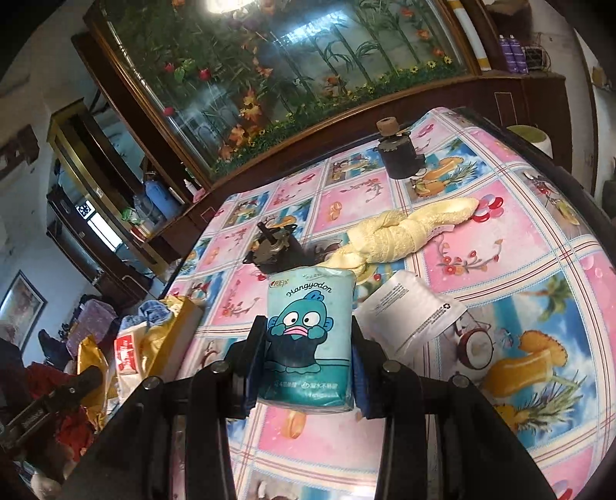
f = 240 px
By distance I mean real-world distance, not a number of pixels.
[INFO] point-to-point distance the spot at pixel [137, 214]–the spot at pixel [278, 179]: 174.7 centimeters
[INFO] closer one (the spot at pixel [395, 321], the spot at pixel [223, 139]): the spot at pixel [395, 321]
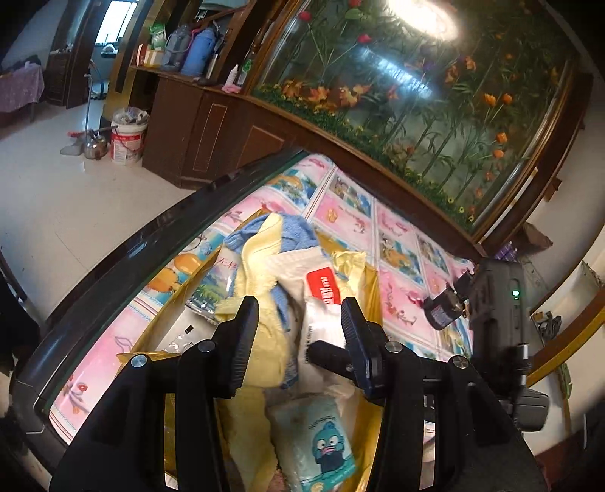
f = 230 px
[INFO] point-to-point distance the spot at pixel [494, 278]–the spot at pixel [215, 138]: 154.7 centimeters
[INFO] closer one (the spot at pixel [494, 278], the spot at pixel [258, 235]): the spot at pixel [494, 278]
